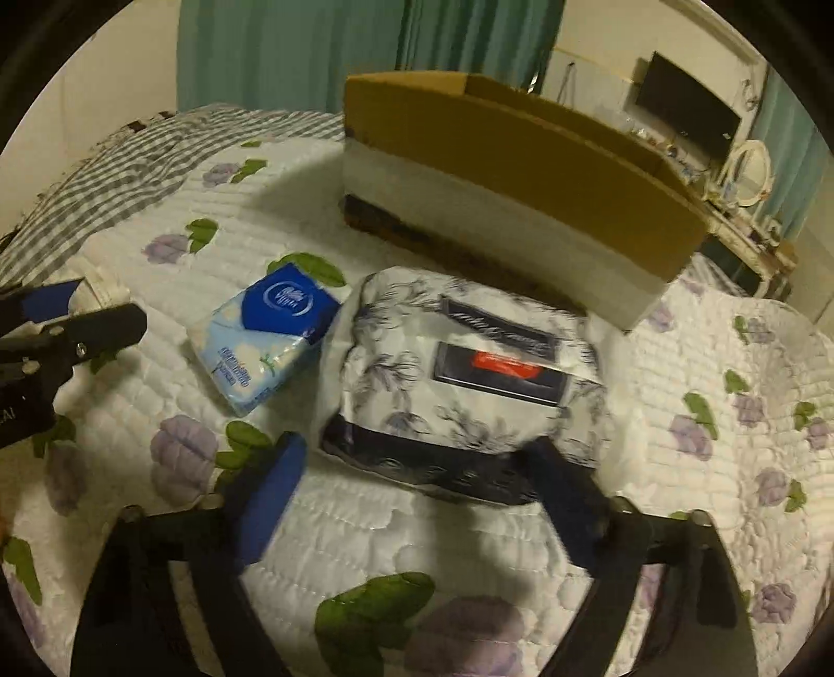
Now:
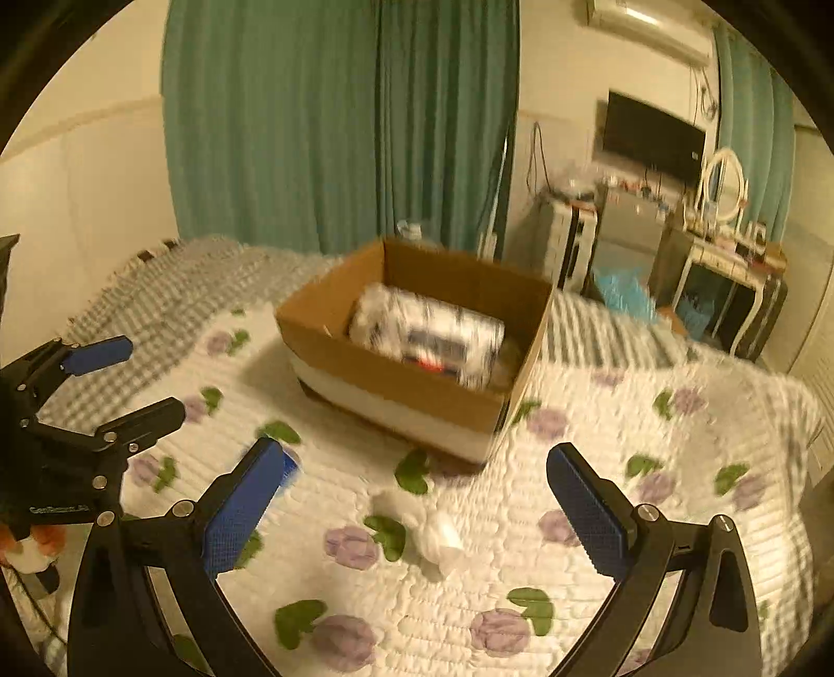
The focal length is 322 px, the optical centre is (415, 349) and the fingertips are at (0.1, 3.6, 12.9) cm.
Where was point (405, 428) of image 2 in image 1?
[533, 256]
